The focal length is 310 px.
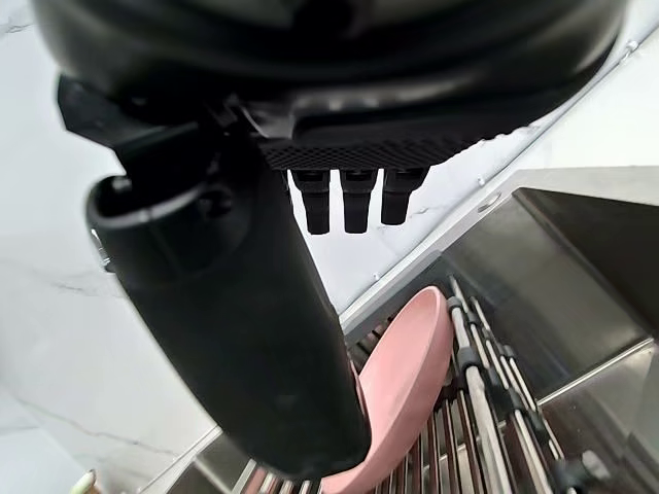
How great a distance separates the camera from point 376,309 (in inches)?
15.48

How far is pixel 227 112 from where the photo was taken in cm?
5.4

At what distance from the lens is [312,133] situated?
0.06 metres

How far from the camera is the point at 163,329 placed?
0.06 meters

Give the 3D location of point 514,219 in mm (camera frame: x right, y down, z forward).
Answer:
(175, -31, 303)

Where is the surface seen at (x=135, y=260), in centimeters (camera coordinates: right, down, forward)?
(-3.4, 0.2, 5.2)

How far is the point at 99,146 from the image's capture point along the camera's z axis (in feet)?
1.68

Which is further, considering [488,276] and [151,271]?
[488,276]

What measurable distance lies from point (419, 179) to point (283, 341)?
88mm

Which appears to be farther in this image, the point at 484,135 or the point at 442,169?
the point at 442,169

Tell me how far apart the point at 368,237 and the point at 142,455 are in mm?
782

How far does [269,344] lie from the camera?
0.216ft

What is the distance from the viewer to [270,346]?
0.07 meters

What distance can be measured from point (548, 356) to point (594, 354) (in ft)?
0.13

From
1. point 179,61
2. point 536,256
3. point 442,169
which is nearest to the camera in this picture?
point 179,61

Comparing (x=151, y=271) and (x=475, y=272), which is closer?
(x=151, y=271)

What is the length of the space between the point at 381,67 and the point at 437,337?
0.20 m

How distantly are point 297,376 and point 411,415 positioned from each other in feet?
0.48

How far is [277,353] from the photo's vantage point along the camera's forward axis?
2.64 inches

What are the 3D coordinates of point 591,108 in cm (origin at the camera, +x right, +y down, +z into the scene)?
(33.2, -18.5, 39.8)

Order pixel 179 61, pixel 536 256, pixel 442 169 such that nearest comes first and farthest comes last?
pixel 179 61 → pixel 536 256 → pixel 442 169

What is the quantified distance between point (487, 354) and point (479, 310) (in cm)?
6.7

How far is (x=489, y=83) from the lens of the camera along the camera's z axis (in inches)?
1.91
